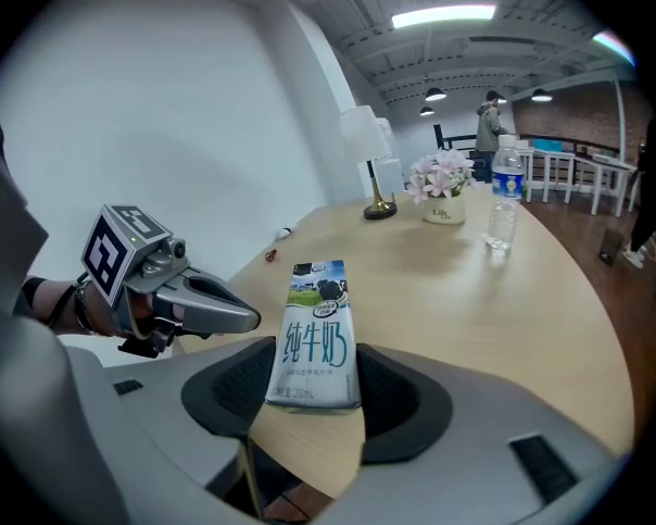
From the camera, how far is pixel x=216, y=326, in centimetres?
Close to 13.0 centimetres.
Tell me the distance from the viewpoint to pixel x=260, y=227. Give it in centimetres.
The camera is 69.9 centimetres from pixel x=260, y=227.
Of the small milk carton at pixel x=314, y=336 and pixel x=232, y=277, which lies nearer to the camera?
The small milk carton at pixel x=314, y=336 is closer.
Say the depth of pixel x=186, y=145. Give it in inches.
Estimated at 15.4 inches.
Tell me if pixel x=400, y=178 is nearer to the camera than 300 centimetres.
Yes.
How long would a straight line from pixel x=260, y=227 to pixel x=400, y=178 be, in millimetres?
I get 1575 millimetres.
